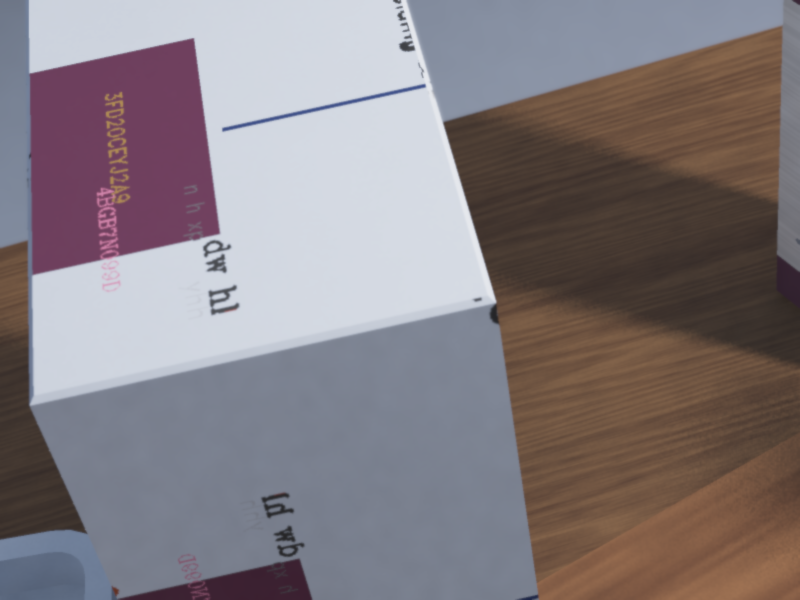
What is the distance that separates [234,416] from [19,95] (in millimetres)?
1537

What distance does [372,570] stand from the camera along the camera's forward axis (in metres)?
0.248

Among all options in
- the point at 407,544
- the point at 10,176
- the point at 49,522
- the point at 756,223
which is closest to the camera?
the point at 407,544

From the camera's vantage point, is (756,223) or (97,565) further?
(756,223)

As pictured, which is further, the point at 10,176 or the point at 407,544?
the point at 10,176

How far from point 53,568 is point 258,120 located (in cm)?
22.4

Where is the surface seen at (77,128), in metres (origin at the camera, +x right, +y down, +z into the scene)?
(-0.048, -0.025, 0.250)

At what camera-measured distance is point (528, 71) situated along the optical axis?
160.8 cm

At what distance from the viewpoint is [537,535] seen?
0.435m

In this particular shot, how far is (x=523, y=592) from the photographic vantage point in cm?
25.8

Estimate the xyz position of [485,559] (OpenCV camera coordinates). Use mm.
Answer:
(13, 39, 250)

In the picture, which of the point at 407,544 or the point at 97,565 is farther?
the point at 97,565

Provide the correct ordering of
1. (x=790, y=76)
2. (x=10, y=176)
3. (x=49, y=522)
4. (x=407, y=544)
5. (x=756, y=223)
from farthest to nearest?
(x=10, y=176) → (x=756, y=223) → (x=49, y=522) → (x=790, y=76) → (x=407, y=544)

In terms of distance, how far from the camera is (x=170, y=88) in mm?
253

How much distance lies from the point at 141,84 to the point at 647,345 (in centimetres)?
25.0

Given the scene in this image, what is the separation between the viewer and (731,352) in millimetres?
469

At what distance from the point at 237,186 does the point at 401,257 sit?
0.096 ft

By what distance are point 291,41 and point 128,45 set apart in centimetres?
2.6

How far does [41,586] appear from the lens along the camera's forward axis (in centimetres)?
44.0

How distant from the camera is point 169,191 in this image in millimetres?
236

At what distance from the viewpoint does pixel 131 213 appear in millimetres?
234

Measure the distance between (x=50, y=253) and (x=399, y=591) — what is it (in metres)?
0.073

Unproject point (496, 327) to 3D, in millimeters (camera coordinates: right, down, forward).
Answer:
(12, 4, 216)
